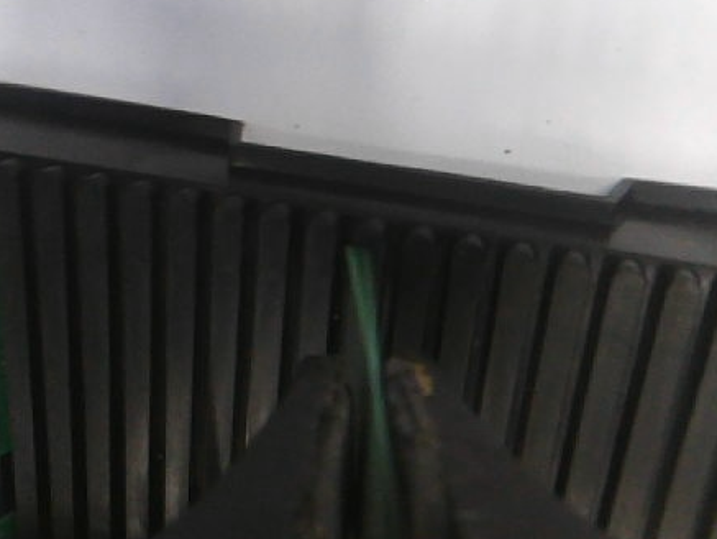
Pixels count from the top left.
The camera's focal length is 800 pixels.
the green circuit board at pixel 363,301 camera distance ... 5.8 inches
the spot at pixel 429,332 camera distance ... 6.1 inches
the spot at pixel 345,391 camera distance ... 4.2 inches
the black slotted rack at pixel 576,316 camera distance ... 5.8 inches
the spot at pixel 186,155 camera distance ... 6.7 inches
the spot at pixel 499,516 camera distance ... 2.8 inches
